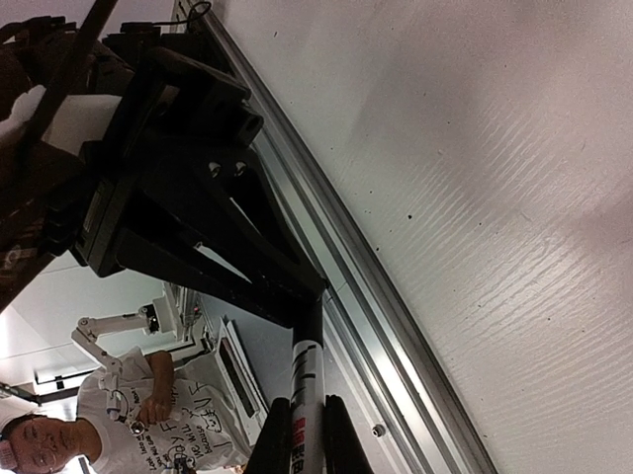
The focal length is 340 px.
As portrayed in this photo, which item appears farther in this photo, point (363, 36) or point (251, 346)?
point (251, 346)

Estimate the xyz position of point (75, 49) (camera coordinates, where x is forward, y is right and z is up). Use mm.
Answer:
(62, -58, 47)

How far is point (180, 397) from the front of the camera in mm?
860

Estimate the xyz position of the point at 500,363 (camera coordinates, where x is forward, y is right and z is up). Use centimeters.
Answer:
(17.0, 11.3, -7.4)

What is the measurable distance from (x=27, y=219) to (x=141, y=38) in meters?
0.42

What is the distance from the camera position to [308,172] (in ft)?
0.95

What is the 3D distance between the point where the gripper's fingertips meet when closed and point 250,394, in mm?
509

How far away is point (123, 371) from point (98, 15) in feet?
3.40

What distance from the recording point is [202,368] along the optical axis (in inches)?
36.76

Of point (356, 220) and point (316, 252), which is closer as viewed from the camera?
point (356, 220)

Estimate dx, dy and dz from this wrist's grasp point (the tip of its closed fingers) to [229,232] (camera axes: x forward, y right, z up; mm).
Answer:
(23, -30, 53)

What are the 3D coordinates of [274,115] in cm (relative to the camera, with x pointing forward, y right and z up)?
(32.3, -3.4, 12.3)

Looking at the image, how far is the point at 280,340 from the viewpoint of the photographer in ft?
1.32

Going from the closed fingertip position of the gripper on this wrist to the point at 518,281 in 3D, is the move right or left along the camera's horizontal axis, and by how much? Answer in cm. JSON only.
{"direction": "right", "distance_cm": 10.8}

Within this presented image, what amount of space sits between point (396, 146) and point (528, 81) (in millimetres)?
97

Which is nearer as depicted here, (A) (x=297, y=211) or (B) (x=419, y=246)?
(B) (x=419, y=246)

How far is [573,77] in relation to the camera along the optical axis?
10.8 cm

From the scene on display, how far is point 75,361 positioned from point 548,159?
360.3 centimetres

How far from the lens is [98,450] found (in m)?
0.72

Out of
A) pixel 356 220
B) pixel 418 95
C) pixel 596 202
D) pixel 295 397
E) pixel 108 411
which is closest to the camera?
pixel 295 397

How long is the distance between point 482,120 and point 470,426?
19.7 cm

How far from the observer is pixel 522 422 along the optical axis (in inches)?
6.20

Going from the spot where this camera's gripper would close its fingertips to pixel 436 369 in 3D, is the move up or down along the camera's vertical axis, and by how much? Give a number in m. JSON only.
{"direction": "down", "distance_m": 0.040}

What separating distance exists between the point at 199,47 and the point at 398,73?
34.4 cm

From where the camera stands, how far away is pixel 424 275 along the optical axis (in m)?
0.21

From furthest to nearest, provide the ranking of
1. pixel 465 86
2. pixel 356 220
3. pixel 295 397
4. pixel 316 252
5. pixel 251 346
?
pixel 251 346
pixel 316 252
pixel 356 220
pixel 465 86
pixel 295 397

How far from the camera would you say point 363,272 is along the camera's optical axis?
0.25 meters
